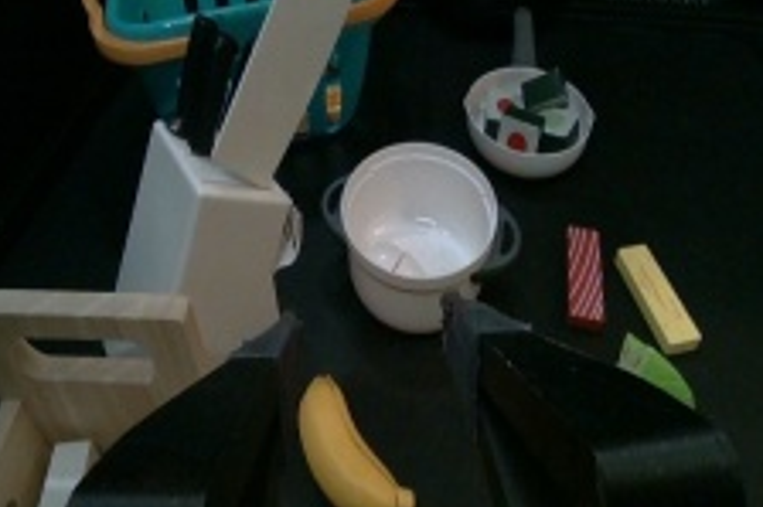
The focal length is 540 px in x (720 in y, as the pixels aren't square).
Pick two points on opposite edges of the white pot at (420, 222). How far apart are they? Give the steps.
True size ≈ 11.5 cm
Edge pixels: (355, 283), (479, 171)
Size in pixels = √((479 − 355)² + (283 − 171)²) = 167 px
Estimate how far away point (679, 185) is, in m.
0.466
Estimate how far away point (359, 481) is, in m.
0.304
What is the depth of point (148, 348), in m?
0.257
